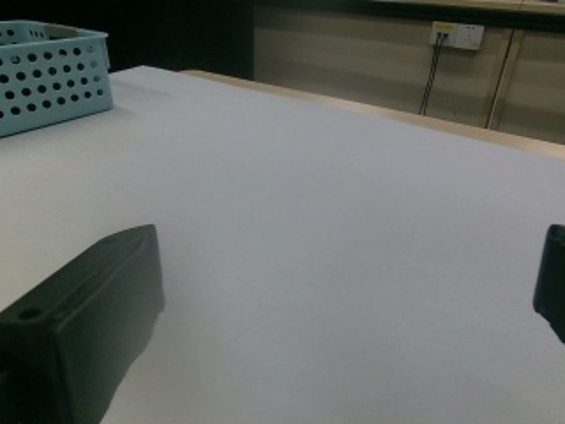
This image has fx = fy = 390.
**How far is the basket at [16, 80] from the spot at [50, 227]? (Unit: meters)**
~0.211 m

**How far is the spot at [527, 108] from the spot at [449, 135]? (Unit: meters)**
~1.155 m

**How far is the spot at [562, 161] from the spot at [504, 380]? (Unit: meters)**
~0.283 m

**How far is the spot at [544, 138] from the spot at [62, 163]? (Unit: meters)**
~1.498 m

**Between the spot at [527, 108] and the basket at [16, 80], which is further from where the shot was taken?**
The spot at [527, 108] is deeper.

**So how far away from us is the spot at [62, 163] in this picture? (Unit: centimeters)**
I'd estimate 35.5 cm.

